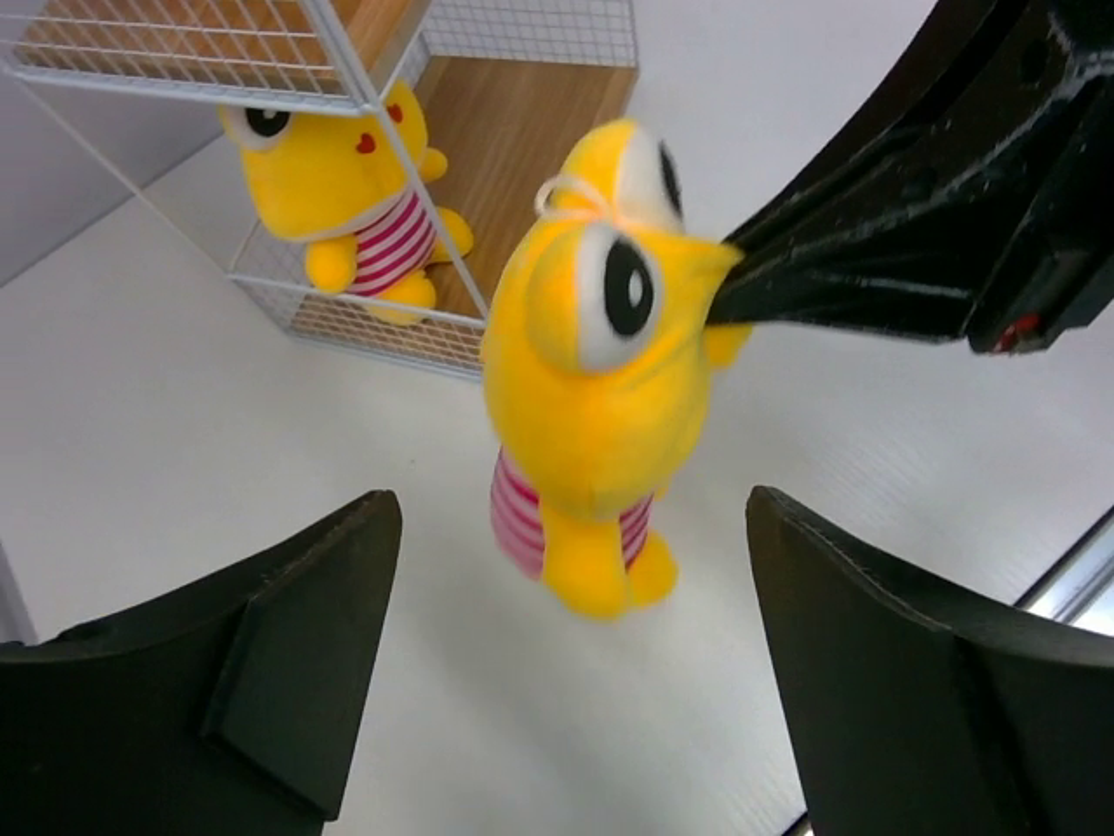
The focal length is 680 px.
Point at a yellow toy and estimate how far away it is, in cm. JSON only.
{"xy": [601, 356], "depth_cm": 16.7}
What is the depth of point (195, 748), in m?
0.071
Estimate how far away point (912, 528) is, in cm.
38.5
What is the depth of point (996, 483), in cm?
38.7
